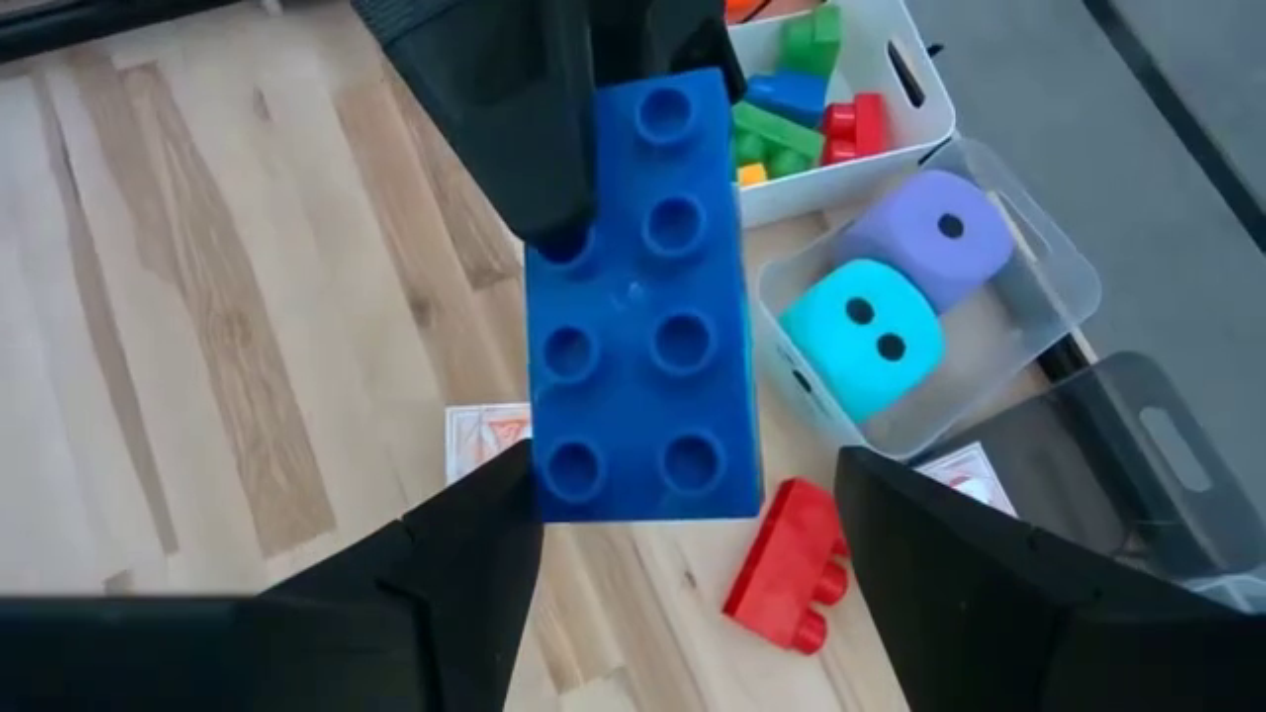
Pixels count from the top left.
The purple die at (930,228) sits 391 mm from the camera.
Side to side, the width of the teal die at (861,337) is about 80 mm.
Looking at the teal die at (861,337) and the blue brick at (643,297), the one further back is the teal die.
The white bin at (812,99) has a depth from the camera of 467 mm.
